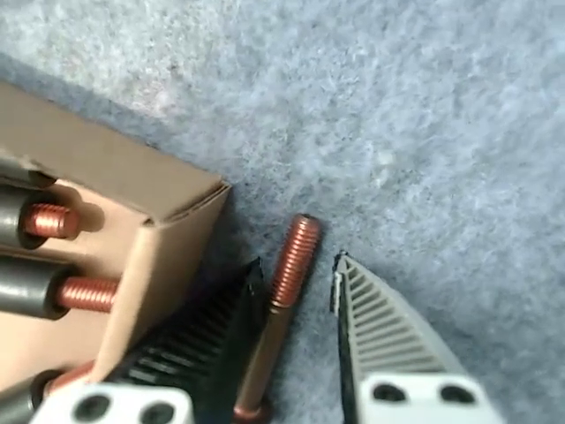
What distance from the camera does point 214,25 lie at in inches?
4.29

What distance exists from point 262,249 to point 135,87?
0.199ft

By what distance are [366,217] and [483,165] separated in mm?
35

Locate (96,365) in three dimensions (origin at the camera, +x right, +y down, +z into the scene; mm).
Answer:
(-37, 31, 80)

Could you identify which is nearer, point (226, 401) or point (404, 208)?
point (226, 401)

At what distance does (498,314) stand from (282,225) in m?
0.071

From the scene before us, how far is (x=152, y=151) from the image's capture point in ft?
0.379

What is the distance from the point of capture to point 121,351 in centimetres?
8.0

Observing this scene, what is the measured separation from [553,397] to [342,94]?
0.117 metres

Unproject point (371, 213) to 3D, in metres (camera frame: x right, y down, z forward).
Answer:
(0.026, 0.000, 0.118)

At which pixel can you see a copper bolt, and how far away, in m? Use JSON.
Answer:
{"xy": [290, 265], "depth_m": 0.118}

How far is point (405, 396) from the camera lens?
2.96 inches

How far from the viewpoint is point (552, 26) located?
0.101 metres

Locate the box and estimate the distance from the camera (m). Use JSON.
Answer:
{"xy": [131, 177], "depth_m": 0.090}

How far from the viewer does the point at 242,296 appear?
0.109 metres

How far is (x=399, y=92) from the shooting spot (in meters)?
0.108

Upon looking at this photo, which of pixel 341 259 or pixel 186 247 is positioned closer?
pixel 186 247

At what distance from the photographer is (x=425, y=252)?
119 mm

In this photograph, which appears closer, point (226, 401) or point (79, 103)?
point (226, 401)
